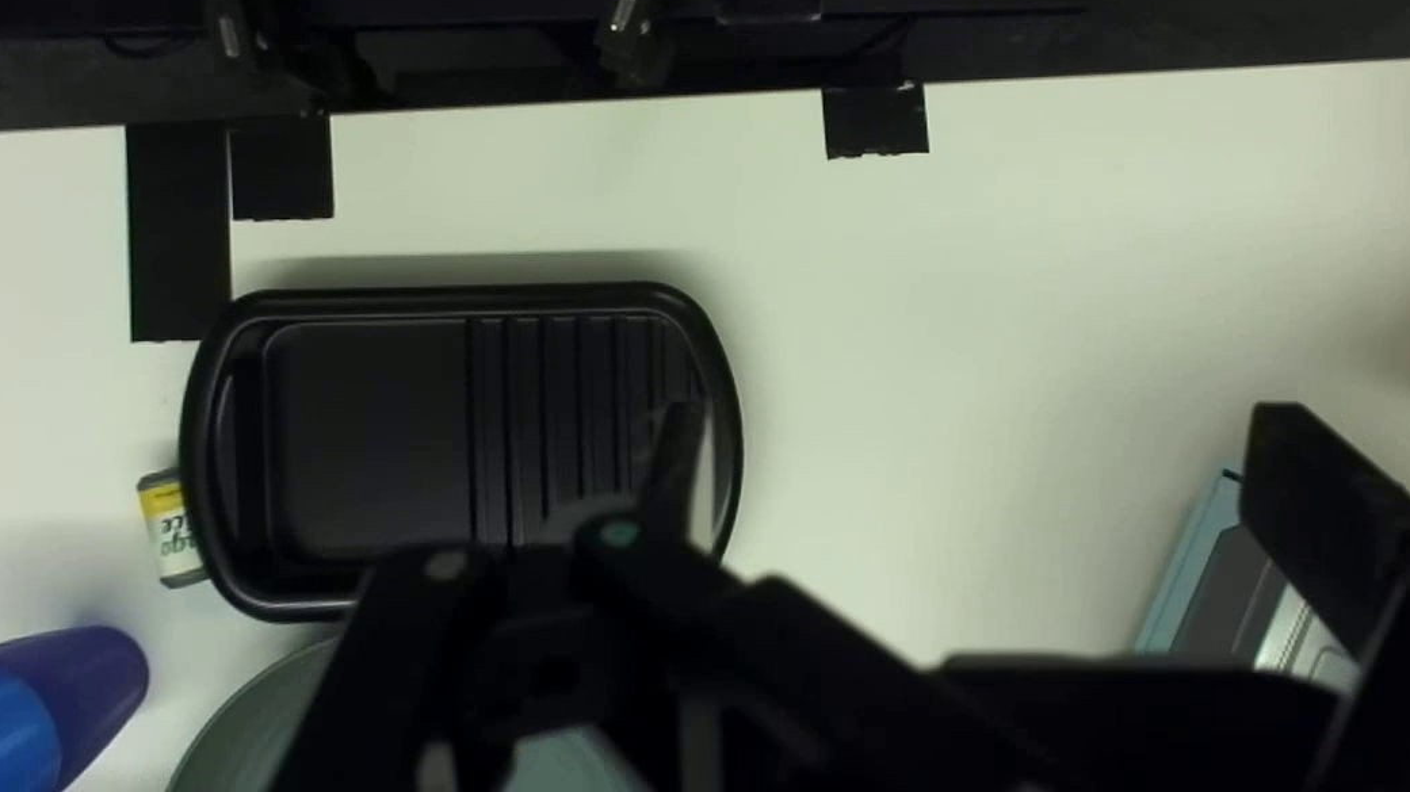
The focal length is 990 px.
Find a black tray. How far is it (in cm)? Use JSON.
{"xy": [407, 417], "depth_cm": 48.8}
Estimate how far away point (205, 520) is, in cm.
46.1
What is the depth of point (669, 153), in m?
0.488
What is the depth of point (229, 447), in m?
0.466
